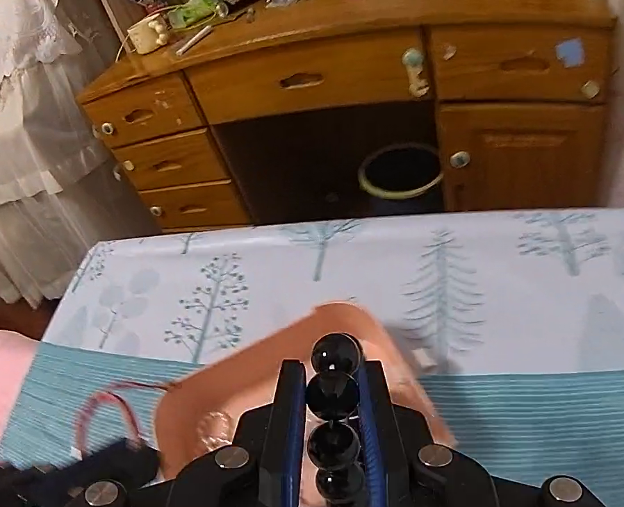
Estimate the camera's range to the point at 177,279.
The estimated depth of the point at 177,279 from the camera is 44.8 centimetres.
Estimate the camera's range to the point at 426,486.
The estimated depth of the point at 426,486 from the camera is 7.2 centimetres.
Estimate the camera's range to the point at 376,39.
The estimated depth of the point at 376,39 from the camera is 68.0 centimetres.
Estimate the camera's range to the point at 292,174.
The estimated depth of the point at 292,174 from the camera is 124.2 centimetres.
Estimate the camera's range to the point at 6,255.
The estimated depth of the point at 6,255 from the camera is 134.6 centimetres.
